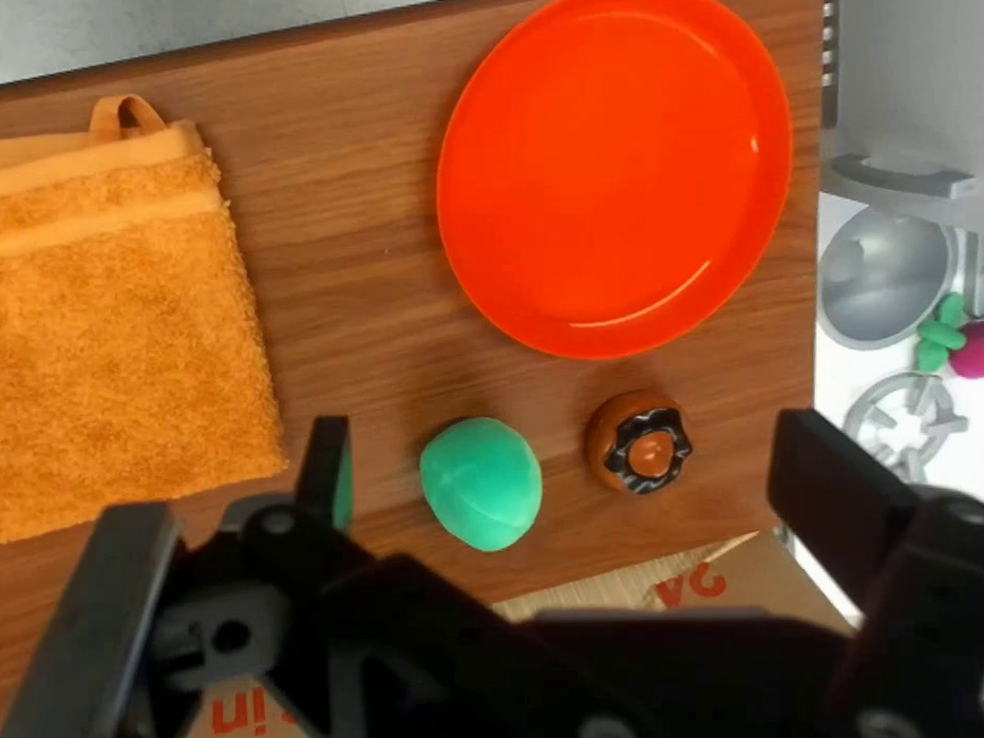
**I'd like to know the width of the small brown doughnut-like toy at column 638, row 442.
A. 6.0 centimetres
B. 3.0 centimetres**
A

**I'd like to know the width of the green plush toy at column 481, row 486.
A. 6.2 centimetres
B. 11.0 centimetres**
A

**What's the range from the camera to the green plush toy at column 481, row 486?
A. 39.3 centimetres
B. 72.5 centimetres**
A

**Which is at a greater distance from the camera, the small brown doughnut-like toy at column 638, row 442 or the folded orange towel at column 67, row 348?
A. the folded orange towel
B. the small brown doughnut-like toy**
B

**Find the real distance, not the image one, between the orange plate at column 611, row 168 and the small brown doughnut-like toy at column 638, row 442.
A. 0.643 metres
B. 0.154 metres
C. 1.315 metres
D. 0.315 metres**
B

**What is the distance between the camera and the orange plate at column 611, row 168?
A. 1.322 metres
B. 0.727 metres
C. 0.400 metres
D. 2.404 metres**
C

